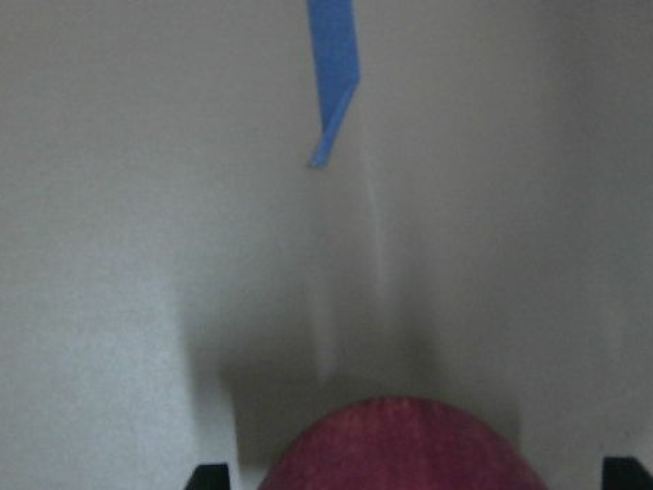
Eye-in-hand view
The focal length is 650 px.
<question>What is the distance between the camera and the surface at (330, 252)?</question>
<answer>Roughly 15.1 centimetres.</answer>
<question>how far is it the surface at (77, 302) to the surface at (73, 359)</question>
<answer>Roughly 1.4 centimetres.</answer>
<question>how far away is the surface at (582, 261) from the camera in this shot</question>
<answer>Roughly 14.9 centimetres.</answer>
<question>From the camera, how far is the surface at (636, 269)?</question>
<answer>Roughly 14.9 centimetres.</answer>
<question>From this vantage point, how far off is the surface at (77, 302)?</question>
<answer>Roughly 15.4 centimetres.</answer>
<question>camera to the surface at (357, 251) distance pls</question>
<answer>Roughly 15.0 centimetres.</answer>
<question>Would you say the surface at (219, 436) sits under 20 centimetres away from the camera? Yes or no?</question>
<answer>Yes.</answer>
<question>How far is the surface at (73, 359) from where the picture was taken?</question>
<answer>Roughly 15.6 centimetres.</answer>
